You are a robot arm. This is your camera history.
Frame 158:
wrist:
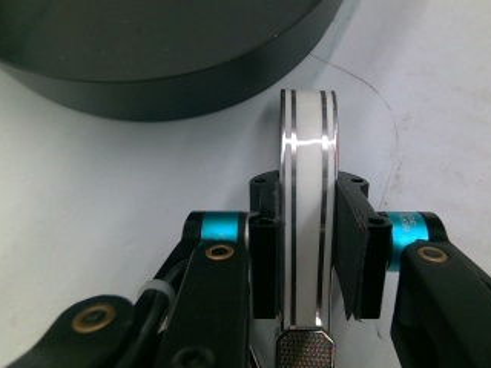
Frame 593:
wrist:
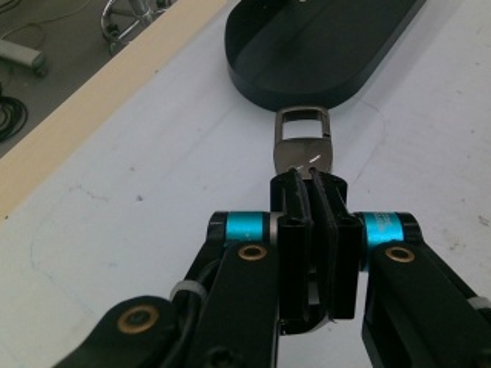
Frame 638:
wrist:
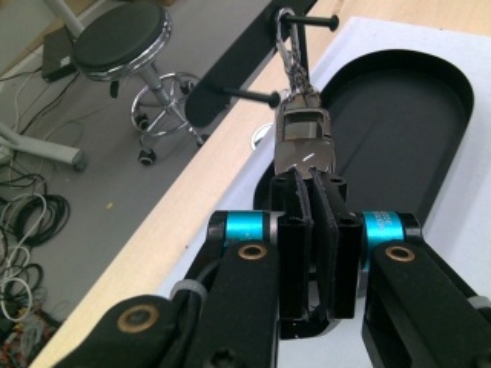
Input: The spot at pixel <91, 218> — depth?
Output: 1267 mm
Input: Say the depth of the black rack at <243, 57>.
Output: 199 mm
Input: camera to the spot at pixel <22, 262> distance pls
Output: 1239 mm
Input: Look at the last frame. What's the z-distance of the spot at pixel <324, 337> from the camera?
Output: 272 mm
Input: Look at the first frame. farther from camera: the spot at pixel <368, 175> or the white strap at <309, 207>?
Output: the spot at pixel <368, 175>
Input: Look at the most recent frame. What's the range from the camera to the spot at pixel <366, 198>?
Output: 322 mm
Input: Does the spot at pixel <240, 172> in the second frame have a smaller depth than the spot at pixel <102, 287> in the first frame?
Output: no
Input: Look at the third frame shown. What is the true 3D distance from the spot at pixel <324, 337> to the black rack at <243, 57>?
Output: 227 mm
